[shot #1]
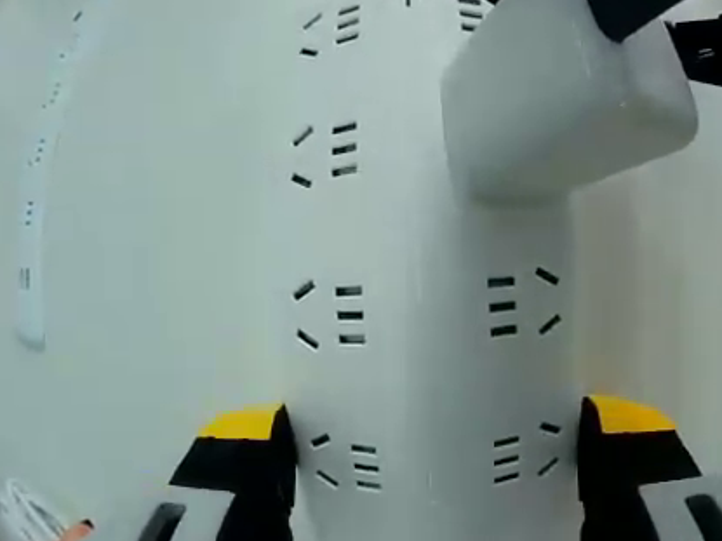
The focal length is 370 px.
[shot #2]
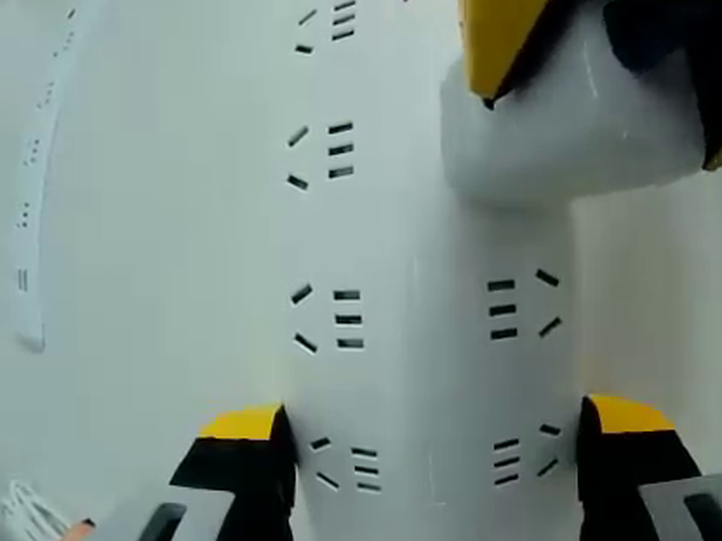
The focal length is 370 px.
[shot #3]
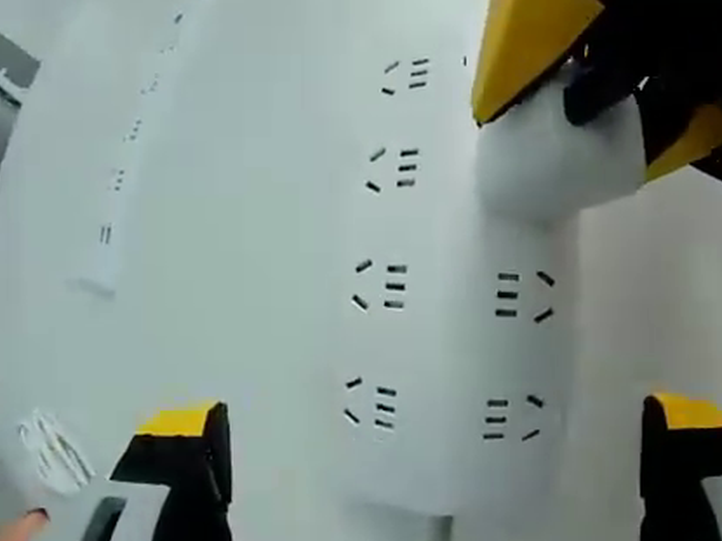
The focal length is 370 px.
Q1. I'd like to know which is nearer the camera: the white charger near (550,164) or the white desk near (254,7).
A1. The white charger

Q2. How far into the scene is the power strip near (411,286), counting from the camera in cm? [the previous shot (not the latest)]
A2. Roughly 9.2 centimetres

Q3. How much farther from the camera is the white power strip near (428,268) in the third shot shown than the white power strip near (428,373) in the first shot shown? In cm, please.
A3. 3.5 centimetres

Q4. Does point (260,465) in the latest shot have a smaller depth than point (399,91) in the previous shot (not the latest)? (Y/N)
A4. N

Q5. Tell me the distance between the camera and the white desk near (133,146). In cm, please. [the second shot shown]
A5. Roughly 14.9 centimetres

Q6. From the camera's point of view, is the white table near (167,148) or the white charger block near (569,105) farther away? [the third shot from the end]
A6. The white table

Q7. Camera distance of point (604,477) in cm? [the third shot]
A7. Roughly 12.3 centimetres

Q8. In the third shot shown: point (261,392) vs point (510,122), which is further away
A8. Point (261,392)

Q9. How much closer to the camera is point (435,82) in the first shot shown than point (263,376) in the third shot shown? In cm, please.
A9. 8.7 centimetres

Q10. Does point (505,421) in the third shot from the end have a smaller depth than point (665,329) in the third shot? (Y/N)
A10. Y

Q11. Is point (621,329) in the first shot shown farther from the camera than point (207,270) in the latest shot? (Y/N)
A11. N

